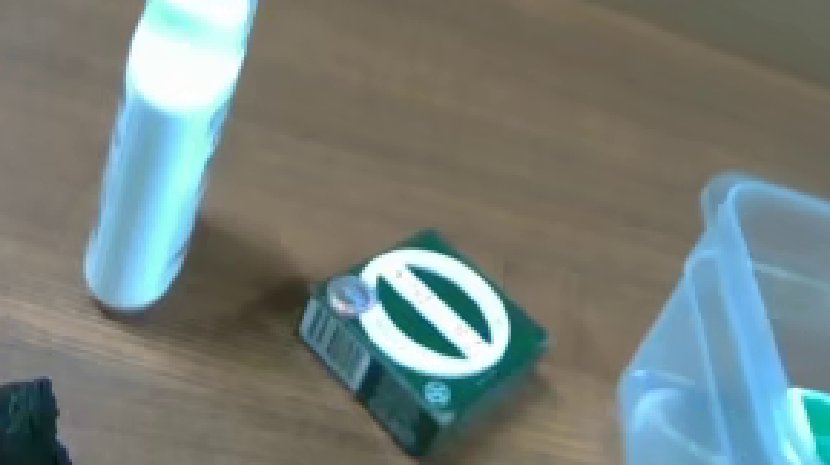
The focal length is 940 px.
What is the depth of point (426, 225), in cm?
39.5
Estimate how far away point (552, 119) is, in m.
0.503
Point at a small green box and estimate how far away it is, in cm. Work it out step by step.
Location: (417, 331)
Edge pixels: (360, 269), (490, 406)
Size in pixels = √((490 − 360)² + (406 − 269)²) = 189 px
Real size ≈ 6.4 cm
Distance = focal length × real size ÷ size in pixels = 940 × 6.4 ÷ 189 = 31.8 cm
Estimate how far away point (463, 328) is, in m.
0.320
